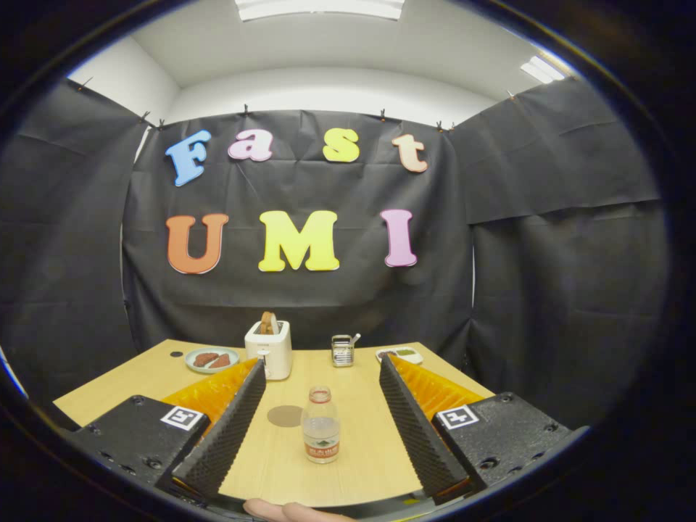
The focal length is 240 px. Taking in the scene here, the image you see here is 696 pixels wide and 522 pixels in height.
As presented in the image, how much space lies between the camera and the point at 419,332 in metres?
1.050

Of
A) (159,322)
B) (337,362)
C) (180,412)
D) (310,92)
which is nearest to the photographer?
(180,412)

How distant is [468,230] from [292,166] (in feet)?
3.141

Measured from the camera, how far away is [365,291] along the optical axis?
1011 millimetres

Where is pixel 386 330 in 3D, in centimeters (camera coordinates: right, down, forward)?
(17.6, 35.3, 101.8)

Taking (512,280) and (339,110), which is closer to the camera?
(512,280)

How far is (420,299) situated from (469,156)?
940mm

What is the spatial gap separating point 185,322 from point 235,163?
35.18 inches

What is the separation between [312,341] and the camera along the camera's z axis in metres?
0.948

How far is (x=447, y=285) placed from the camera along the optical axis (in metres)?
1.096

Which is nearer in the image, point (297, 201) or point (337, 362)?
point (337, 362)

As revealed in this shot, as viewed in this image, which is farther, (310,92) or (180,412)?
(310,92)

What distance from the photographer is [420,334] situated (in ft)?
3.444

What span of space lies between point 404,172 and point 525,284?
851 mm

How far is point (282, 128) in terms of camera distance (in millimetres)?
1028

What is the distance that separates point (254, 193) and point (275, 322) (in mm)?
671

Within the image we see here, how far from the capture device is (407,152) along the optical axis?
3.768 feet

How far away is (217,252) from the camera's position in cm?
91.7

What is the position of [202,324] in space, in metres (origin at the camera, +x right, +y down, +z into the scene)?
(-0.632, 0.318, 0.868)

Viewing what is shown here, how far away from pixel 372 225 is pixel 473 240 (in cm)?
56.1

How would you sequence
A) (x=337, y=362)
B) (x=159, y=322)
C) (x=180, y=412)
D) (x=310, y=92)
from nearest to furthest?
(x=180, y=412) < (x=337, y=362) < (x=159, y=322) < (x=310, y=92)

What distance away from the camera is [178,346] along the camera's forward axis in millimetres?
728

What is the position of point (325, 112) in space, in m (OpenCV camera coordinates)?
(-0.095, -0.957, 1.084)
